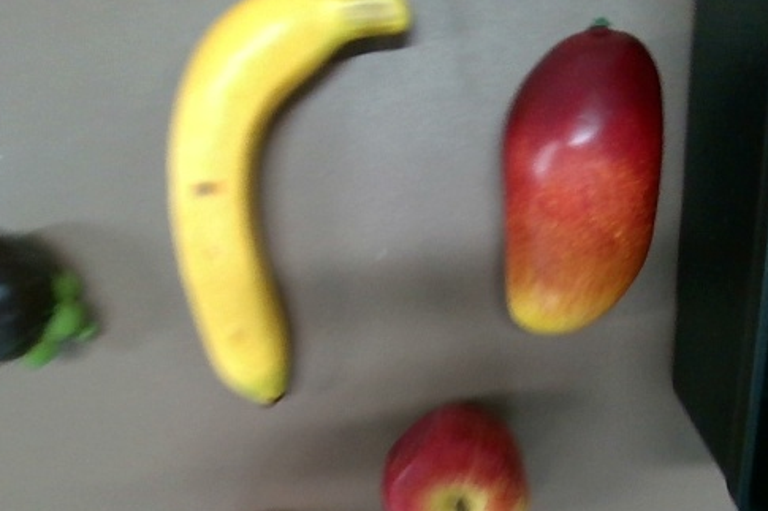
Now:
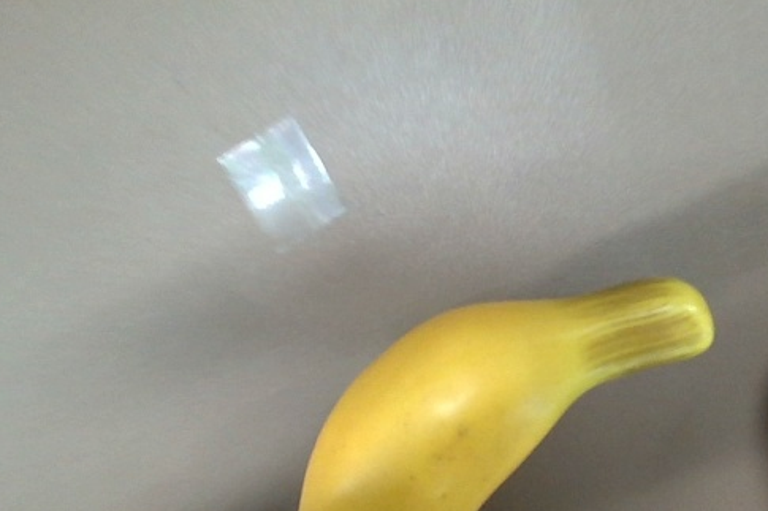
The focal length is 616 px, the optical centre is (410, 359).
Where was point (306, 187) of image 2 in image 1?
out of view
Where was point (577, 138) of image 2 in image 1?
out of view
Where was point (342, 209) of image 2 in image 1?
out of view
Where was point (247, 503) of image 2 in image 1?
[145, 102]
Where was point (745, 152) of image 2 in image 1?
out of view
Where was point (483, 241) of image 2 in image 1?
out of view
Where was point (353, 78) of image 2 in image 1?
out of view
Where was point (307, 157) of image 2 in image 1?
out of view
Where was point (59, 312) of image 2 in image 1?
out of view
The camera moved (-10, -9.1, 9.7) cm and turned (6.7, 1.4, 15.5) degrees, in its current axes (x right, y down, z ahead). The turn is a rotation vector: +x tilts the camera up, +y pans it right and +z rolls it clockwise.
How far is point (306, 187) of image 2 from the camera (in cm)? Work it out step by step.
Match in image 1: out of view, so can't triangulate
Estimated depth ≈ 16.7 cm
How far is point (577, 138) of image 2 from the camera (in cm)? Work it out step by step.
Match in image 1: out of view, so can't triangulate
Estimated depth ≈ 16.7 cm
